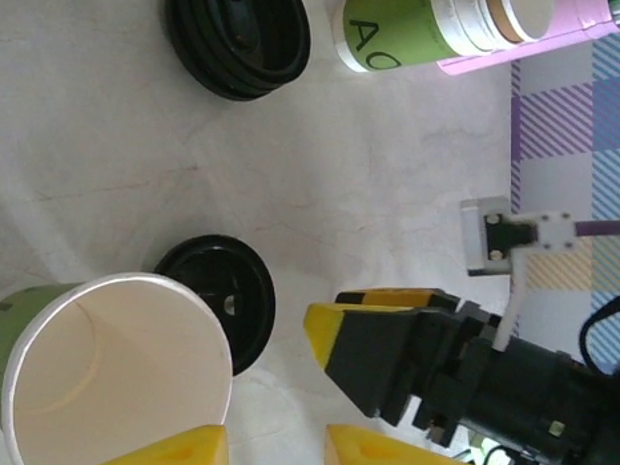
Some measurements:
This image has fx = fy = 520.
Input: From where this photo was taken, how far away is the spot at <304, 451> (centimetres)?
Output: 40.1
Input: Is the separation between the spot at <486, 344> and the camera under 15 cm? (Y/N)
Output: N
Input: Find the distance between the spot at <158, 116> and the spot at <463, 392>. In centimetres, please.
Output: 23.0
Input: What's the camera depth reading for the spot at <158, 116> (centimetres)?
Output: 31.4
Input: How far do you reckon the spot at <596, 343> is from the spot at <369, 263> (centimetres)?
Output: 38.3
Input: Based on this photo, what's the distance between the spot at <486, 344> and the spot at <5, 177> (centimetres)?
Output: 24.8
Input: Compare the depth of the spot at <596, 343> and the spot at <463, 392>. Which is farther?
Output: spot at <596, 343>
